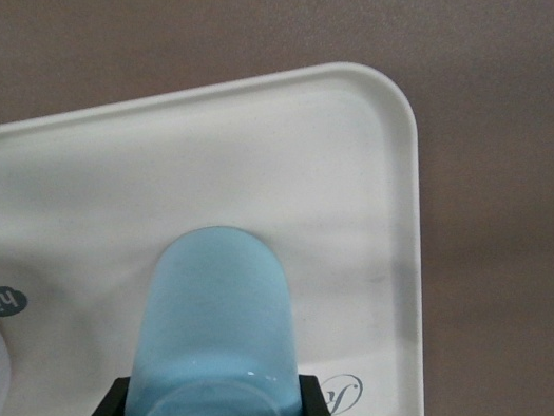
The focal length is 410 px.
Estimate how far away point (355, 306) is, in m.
0.207
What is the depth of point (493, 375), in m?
0.229
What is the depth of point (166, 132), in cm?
17.4
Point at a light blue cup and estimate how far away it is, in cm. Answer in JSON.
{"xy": [212, 409], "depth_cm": 12.1}
